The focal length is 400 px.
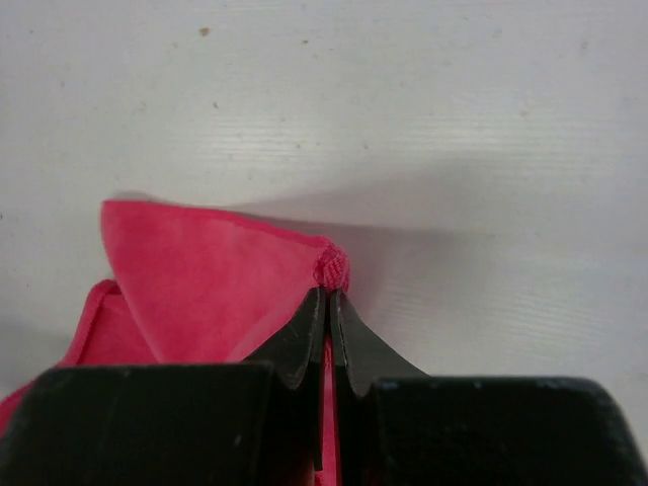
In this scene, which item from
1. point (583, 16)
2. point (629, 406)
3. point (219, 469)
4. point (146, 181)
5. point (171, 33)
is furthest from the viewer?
point (146, 181)

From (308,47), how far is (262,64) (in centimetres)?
3.2

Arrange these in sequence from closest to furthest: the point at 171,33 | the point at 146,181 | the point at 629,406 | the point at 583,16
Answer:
the point at 583,16 < the point at 629,406 < the point at 171,33 < the point at 146,181

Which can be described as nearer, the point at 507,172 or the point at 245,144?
the point at 507,172

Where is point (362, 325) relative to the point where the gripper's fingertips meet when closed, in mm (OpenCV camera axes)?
(9, 2, -46)

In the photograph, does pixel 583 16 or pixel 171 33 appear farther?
pixel 171 33

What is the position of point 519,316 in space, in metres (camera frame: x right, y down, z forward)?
(0.113, 0.040, 0.239)

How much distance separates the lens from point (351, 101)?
0.795 ft

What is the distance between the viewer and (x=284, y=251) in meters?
0.258

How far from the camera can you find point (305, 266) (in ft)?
0.831

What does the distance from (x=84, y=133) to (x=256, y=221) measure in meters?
0.157

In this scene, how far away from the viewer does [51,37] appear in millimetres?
295

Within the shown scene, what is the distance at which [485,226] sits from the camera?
0.234 meters

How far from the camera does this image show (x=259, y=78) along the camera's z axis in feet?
0.838

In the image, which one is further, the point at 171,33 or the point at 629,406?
the point at 171,33

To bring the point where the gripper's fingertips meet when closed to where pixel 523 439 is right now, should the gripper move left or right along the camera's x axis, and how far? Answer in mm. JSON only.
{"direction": "right", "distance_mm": 16}

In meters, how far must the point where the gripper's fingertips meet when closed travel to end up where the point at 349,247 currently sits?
0.113

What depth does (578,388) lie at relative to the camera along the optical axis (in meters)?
0.033

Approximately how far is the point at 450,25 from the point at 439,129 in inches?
2.19

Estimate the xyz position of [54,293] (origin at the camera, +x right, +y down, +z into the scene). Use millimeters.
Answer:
(-242, 38, 343)

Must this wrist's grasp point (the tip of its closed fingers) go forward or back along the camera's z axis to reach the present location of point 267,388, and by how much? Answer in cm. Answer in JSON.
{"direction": "back", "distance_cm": 11.1}

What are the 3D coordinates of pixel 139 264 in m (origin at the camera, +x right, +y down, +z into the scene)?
(-0.142, 0.011, 0.291)

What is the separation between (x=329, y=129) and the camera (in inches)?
9.81

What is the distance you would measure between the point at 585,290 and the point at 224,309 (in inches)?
8.87

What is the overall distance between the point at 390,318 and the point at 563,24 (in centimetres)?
19.1

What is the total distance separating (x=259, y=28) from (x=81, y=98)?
0.153 m

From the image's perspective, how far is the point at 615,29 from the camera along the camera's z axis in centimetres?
19.9
